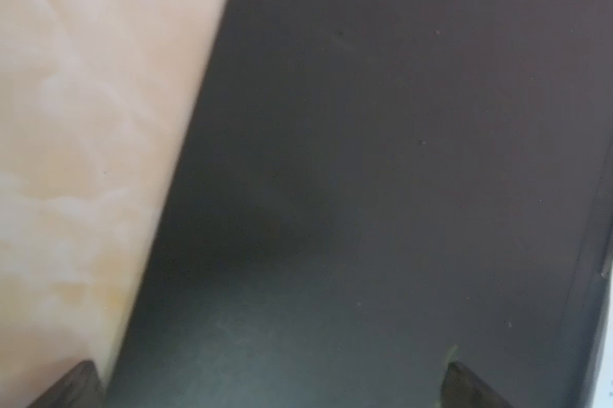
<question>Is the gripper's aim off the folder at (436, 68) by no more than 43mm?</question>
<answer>no</answer>
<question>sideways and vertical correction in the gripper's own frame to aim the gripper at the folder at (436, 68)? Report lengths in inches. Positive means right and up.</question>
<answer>(2.6, 2.6)</answer>
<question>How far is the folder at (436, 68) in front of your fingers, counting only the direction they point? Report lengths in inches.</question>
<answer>2.9</answer>
